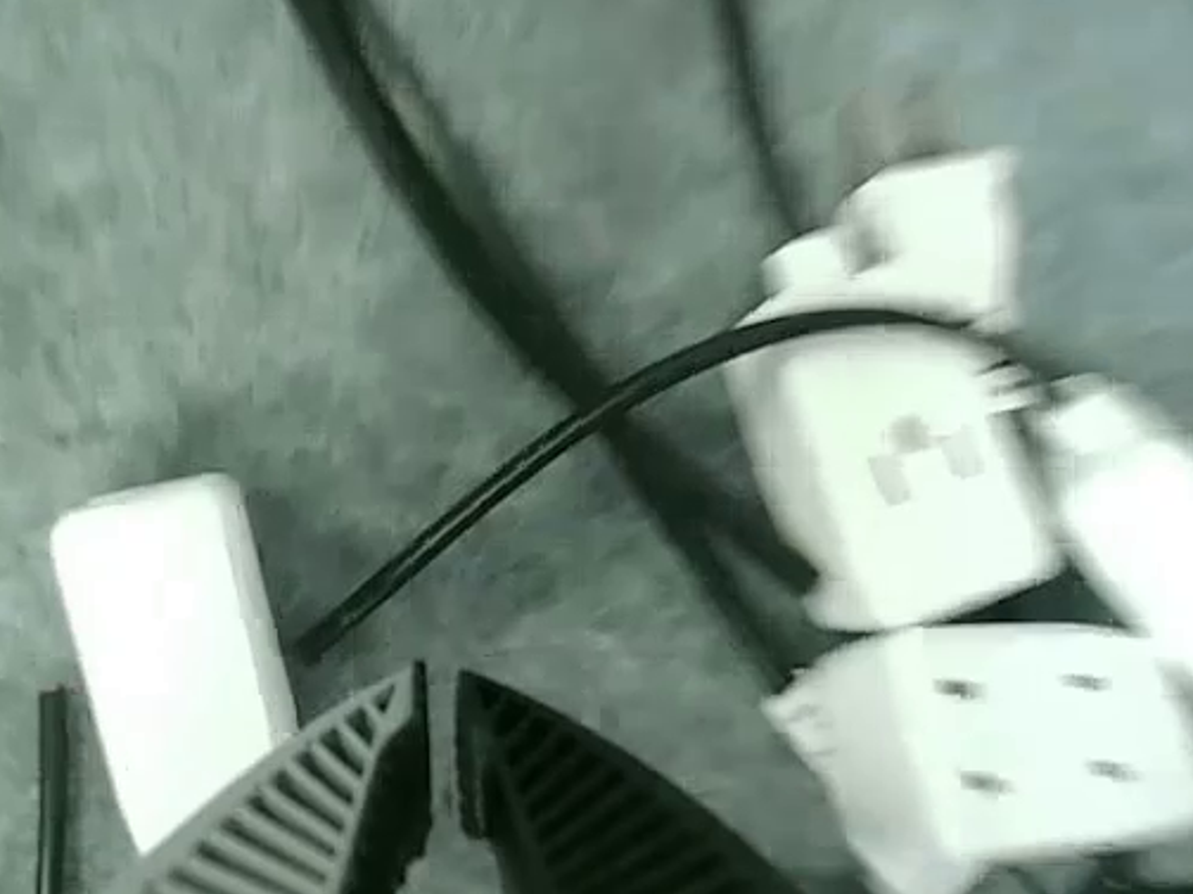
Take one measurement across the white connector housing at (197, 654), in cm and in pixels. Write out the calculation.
True size ~ 2.3 cm
Opposite edges: (85, 683), (274, 636)
Apparent size = sqrt((274 - 85)**2 + (683 - 636)**2) = 195 px
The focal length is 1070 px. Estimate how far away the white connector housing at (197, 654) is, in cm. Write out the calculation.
Distance = focal length * true size / apparent size = 1070 * 2.3 / 195 = 12.6 cm
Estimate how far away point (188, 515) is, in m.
0.132
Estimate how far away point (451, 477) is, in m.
0.159
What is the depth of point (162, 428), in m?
0.151
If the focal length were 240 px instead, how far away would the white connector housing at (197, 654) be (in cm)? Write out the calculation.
Distance = focal length * true size / apparent size = 240 * 2.3 / 195 = 2.8 cm
